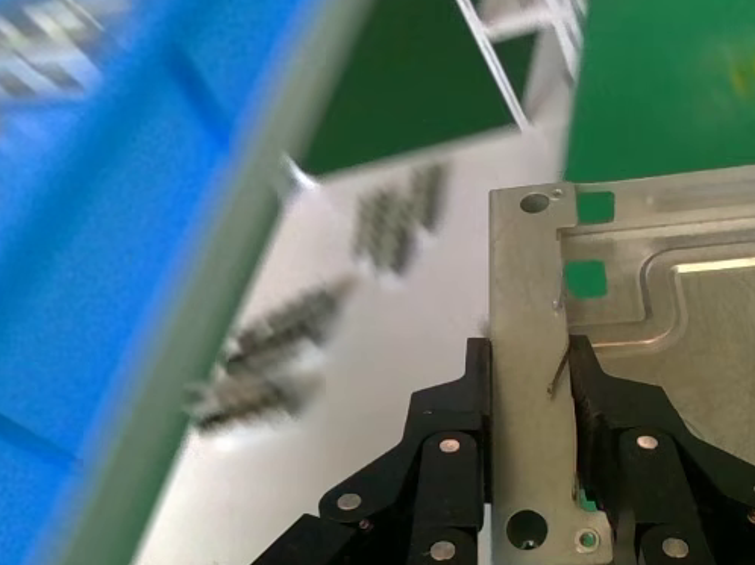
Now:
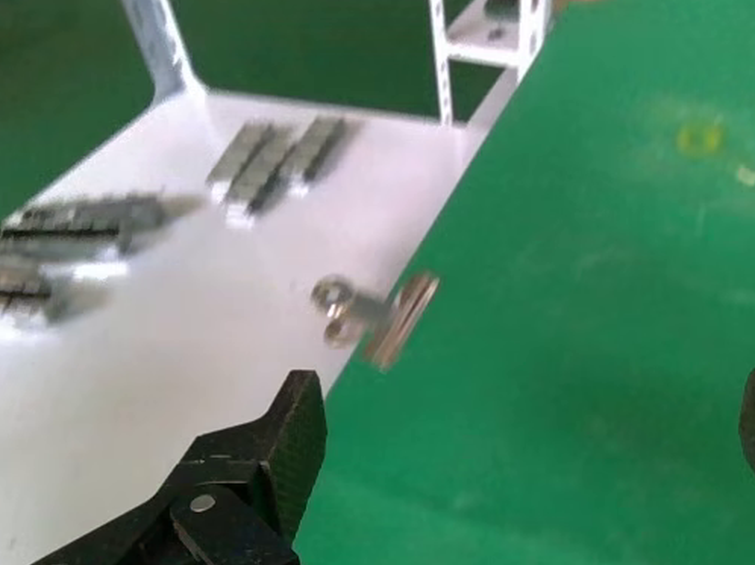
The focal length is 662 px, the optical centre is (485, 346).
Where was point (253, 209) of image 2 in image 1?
[399, 272]
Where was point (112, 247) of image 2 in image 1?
[308, 342]
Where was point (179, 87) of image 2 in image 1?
[294, 186]
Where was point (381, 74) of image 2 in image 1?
[431, 74]
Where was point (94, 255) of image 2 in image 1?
[298, 353]
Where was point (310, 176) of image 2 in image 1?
[430, 225]
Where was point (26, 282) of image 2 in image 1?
[262, 391]
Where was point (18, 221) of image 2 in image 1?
[237, 347]
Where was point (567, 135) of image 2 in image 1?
[631, 117]
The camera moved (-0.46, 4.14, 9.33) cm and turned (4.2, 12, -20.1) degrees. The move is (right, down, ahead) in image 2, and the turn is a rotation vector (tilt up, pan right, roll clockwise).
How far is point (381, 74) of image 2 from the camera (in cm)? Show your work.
Same point in image 1: (431, 74)
Lens distortion: small
Corrected for the turn = (431, 74) rotated by (-4.2, -12, 20.1) degrees = (383, 97)
Shift in y = 97 - 74 = 23 px
Pixels from centre = 97 - 346 = -249 px
Depth = (focal length × move down - pixels from centre × move ahead) / shift = (662 × 4.14 - (-249) × 9.33) / 23 = (2740.68 - (-2323.17)) / 23 = 5063.85 / 23 = 220.2 cm
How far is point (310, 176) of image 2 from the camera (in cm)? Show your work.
Same point in image 1: (430, 225)
Lens distortion: small
Corrected for the turn = (430, 225) rotated by (-4.2, -12, 20.1) degrees = (329, 234)
Shift in y = 234 - 176 = 58 px
Pixels from centre = 234 - 346 = -112 px
Depth = (focal length × move down - pixels from centre × move ahead) / shift = (662 × 4.14 - (-112) × 9.33) / 58 = (2740.68 - (-1044.96)) / 58 = 3785.64 / 58 = 65.3 cm
